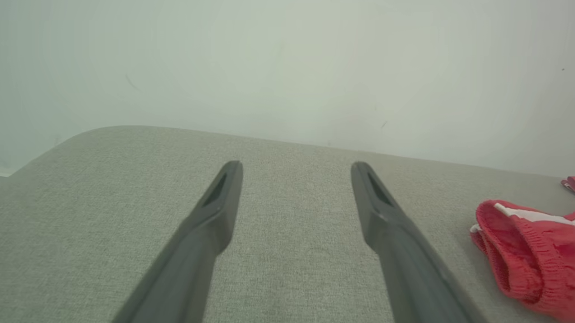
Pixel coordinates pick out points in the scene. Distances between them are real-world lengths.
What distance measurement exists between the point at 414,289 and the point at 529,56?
0.782m

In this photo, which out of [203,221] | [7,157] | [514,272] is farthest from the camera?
[7,157]

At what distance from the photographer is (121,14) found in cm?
53.4

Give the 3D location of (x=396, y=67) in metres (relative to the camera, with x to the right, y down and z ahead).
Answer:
(0.240, -0.208, 0.595)

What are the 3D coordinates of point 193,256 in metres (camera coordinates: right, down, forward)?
(-0.024, 0.024, 0.069)

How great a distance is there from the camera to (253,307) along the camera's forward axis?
8.10 inches

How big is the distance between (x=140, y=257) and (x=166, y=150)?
0.196 m

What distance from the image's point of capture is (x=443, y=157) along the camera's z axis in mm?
697

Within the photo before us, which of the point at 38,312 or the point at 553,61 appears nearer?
the point at 38,312

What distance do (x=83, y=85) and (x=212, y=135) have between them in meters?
0.383

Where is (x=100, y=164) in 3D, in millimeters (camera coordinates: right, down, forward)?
(-241, 4, 344)

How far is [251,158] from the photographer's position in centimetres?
39.5

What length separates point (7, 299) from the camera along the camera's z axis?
0.612ft

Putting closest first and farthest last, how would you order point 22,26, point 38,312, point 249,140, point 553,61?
point 38,312 < point 249,140 < point 22,26 < point 553,61

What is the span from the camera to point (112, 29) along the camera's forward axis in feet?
1.794

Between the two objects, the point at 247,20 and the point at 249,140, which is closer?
the point at 249,140

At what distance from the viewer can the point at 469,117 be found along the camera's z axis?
2.139ft

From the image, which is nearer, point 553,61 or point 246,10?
point 246,10

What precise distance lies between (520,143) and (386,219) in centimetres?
83.9

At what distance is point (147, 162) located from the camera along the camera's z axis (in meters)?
0.357

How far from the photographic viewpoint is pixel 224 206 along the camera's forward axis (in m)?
0.084

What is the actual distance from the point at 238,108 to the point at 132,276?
1.536 ft

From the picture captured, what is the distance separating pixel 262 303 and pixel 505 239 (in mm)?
227
